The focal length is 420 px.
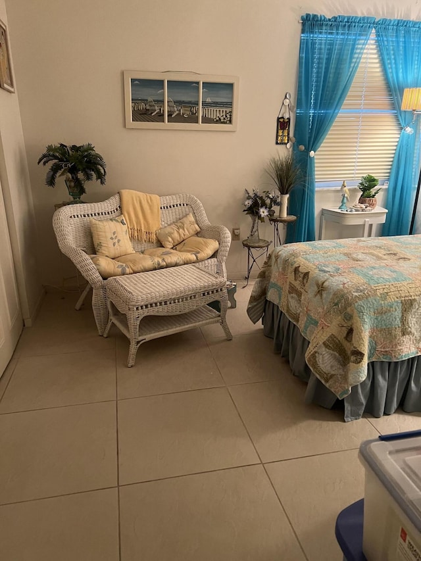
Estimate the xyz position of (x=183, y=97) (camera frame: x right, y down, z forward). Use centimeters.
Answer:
(-24, -160, 367)

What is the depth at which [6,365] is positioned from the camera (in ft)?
8.54

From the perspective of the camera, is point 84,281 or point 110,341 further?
point 84,281

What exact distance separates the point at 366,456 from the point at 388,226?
162 inches

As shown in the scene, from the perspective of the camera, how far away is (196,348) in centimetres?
287

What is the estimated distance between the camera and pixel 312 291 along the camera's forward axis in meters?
2.27

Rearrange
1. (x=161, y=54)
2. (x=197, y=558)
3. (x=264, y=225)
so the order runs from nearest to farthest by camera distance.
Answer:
(x=197, y=558) < (x=161, y=54) < (x=264, y=225)

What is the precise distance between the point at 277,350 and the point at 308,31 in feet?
9.46

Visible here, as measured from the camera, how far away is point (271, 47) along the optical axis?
3734 millimetres

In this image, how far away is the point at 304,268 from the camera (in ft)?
8.01

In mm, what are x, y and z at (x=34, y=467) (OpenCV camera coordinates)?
(-769, 819, 1826)

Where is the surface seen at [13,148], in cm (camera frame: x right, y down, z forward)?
(-146, -98, 309)

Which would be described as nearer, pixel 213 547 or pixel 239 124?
pixel 213 547

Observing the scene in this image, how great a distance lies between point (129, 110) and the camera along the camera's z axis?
3.58 m

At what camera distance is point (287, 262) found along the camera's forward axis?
2.63 meters

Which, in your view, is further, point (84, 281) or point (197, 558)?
point (84, 281)

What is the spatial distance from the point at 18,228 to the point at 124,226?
78cm

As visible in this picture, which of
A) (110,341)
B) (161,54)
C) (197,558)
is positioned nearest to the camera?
(197,558)

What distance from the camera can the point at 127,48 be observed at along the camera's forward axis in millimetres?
3459

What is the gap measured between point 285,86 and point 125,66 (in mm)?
1462

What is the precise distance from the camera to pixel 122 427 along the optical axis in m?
2.09

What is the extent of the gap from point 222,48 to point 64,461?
3423mm

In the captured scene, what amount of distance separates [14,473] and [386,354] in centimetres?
179
